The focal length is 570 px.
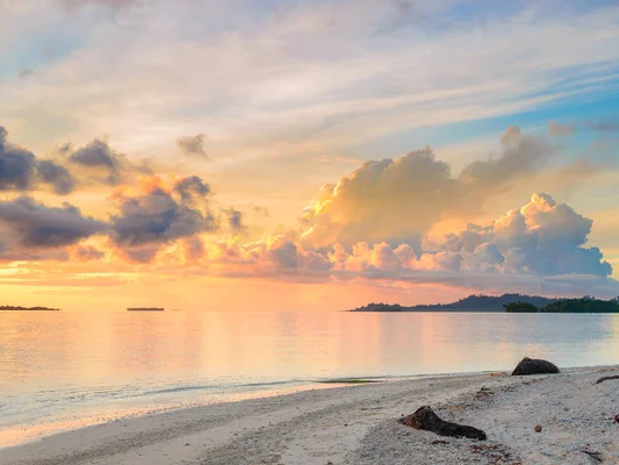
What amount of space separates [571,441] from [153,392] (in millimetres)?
31670

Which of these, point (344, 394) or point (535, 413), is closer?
point (535, 413)

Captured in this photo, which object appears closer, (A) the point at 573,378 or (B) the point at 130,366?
(A) the point at 573,378

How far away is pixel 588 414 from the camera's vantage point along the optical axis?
63.7 feet

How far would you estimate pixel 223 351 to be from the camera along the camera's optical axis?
79359mm

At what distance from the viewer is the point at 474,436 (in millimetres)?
17211

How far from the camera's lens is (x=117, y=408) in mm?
33394

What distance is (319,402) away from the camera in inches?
1133

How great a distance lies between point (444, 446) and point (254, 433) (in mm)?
7972

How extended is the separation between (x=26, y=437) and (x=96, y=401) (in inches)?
473

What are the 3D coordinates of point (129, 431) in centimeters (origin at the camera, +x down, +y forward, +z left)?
(846, 2431, 763)

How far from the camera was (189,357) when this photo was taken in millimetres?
70424

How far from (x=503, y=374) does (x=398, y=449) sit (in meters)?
24.6

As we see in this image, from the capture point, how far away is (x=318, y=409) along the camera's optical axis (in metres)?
26.0

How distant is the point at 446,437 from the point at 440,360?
167 feet

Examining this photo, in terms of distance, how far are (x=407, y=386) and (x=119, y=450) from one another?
735 inches

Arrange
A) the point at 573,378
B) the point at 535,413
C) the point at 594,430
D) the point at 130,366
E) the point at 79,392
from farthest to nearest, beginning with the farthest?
the point at 130,366, the point at 79,392, the point at 573,378, the point at 535,413, the point at 594,430

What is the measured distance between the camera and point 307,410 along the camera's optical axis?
2610 cm

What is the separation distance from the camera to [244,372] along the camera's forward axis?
5365 cm

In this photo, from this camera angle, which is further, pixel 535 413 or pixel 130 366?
pixel 130 366

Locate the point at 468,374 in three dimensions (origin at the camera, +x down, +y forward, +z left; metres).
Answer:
(11.05, 43.81, -12.34)

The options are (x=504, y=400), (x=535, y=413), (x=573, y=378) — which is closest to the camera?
(x=535, y=413)

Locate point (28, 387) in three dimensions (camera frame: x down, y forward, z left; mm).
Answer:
(12065, 44711, 21821)
